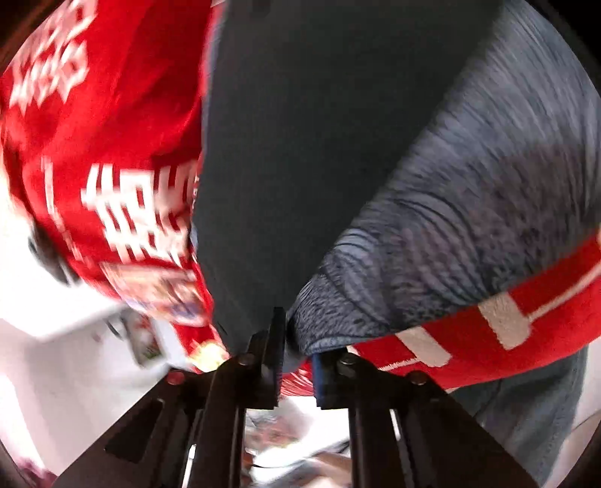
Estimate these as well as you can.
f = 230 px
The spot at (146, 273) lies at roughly 628 millimetres from the camera.
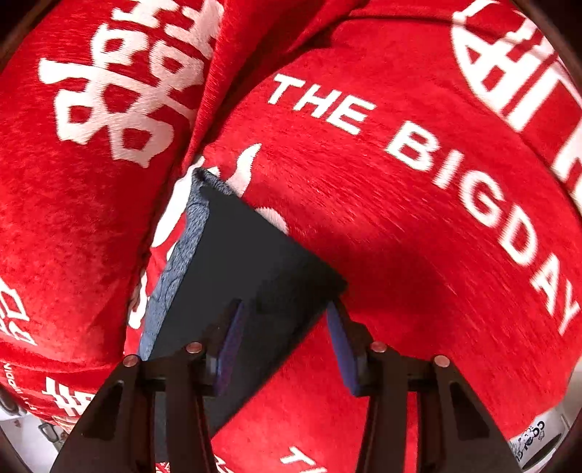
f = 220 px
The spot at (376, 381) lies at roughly 64 millimetres from the camera.
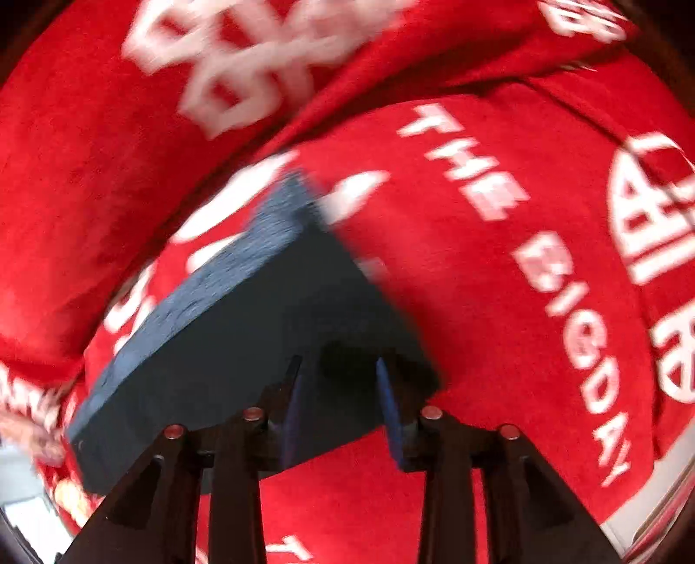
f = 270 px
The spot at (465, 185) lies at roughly 147 millimetres from the camera.
